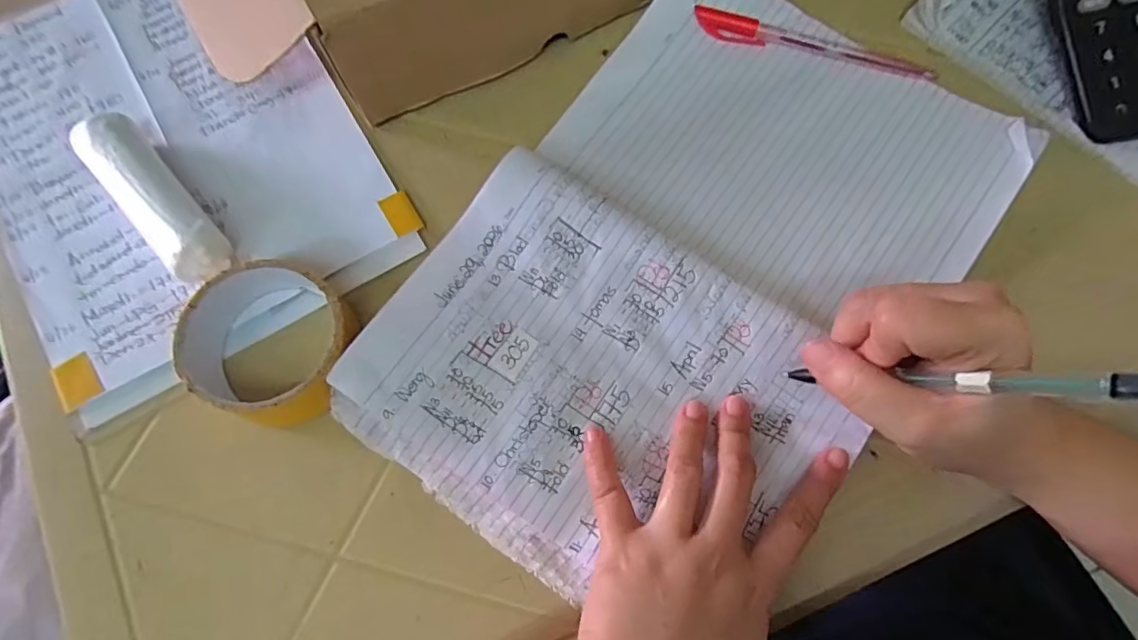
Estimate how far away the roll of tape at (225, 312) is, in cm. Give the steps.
Edges: (173, 331), (358, 331)
Actual size across the line of sight ≈ 9.9 cm
Size in pixels = 358 − 173 = 185 px
Focal length ≈ 570 px
Distance = focal length × actual size / size in pixels = 570 × 9.9 / 185 = 30.5 cm
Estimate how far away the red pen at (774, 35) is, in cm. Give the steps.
Edges: (694, 18), (934, 79)
Actual size across the line of sight ≈ 15.5 cm
Size in pixels = √((934 − 694)² + (79 − 18)²) = 248 px
Distance = focal length × actual size / size in pixels = 570 × 15.5 / 248 = 35.6 cm
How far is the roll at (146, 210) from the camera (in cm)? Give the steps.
Edges: (86, 118), (214, 278)
Actual size across the line of sight ≈ 11.8 cm
Size in pixels = √((214 − 86)² + (278 − 118)²) = 205 px
Distance = focal length × actual size / size in pixels = 570 × 11.8 / 205 = 32.8 cm
